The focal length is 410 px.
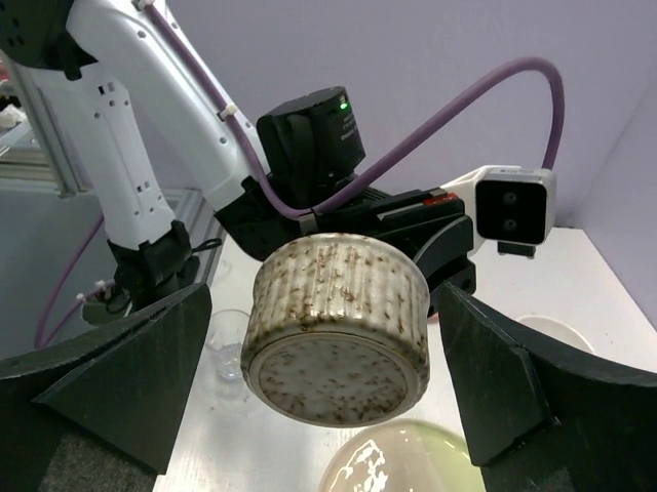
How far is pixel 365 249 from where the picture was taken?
14.1 centimetres

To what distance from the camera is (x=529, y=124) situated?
716 mm

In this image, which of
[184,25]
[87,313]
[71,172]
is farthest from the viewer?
[71,172]

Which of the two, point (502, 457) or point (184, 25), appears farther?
point (184, 25)

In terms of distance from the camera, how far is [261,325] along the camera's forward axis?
0.128 meters

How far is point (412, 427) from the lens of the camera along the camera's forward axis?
0.476 metres

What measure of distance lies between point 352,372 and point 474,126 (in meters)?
0.679

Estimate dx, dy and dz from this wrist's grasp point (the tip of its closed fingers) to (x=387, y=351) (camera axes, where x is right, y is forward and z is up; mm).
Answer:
(21, -27, -14)

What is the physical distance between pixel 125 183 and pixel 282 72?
348 mm

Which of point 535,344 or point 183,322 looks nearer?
point 535,344

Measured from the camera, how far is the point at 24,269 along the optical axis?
610mm

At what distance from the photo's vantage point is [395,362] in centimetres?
12.6

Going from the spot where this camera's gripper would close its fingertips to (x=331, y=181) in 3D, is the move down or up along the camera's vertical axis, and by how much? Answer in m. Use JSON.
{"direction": "up", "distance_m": 0.063}

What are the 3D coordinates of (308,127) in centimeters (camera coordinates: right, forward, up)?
(-1.9, 26.7, 7.7)

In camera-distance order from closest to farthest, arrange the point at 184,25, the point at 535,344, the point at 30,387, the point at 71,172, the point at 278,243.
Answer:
the point at 30,387, the point at 535,344, the point at 278,243, the point at 184,25, the point at 71,172

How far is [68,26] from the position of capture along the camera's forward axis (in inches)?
11.93

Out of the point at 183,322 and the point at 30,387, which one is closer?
the point at 30,387

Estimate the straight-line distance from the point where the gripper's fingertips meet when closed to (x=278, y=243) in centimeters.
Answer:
18.4

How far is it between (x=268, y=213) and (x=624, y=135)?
0.722 meters

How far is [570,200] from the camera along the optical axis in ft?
2.709

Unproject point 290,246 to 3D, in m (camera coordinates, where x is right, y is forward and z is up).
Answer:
(-0.017, 0.147, -0.001)

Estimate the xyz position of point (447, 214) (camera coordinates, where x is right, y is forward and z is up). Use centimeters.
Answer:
(6.3, 22.9, 1.6)

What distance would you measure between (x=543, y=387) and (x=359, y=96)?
667 mm

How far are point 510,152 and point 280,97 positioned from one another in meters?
0.432

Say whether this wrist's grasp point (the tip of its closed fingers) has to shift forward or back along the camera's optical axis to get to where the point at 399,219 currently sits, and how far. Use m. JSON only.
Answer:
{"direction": "forward", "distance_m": 0.076}

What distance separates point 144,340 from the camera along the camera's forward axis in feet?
0.331

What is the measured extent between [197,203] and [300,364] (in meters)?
0.690
